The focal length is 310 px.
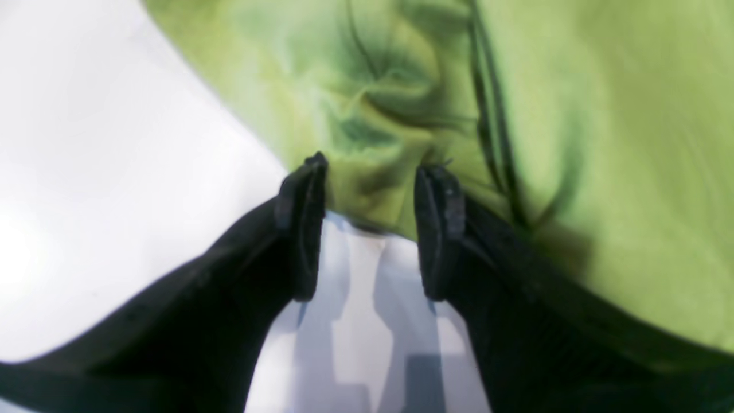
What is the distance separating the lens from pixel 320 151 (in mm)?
117

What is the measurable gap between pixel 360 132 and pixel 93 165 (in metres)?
0.127

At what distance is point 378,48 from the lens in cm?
11.1

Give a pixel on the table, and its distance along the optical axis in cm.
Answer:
(85, 172), 14.2 cm

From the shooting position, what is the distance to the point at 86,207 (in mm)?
143

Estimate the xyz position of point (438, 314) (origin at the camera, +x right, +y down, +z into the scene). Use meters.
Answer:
(0.025, 0.040, 0.118)

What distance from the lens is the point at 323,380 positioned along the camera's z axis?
0.126 meters

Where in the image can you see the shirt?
(602, 115)

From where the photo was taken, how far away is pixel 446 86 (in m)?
0.112

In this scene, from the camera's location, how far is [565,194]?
11.0cm

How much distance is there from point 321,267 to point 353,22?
0.301 feet

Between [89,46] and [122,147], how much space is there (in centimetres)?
4.9

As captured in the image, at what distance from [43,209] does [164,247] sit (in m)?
0.070

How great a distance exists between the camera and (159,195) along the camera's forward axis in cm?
13.6

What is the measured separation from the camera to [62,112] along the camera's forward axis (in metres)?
0.142

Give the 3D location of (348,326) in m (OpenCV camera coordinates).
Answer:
(-0.010, 0.046, 0.124)
